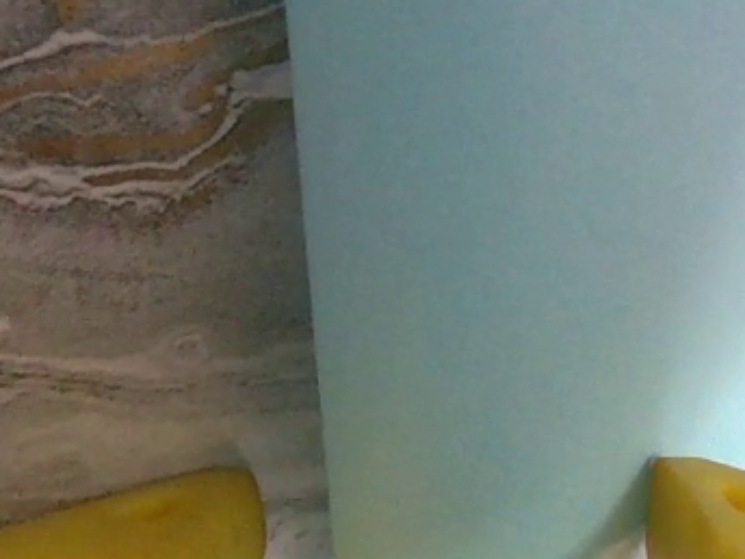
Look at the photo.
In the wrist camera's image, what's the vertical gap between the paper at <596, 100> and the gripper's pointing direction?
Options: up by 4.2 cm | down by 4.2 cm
up by 4.2 cm

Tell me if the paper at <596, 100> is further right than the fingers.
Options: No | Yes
Yes

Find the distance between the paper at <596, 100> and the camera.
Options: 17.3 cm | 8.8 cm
8.8 cm

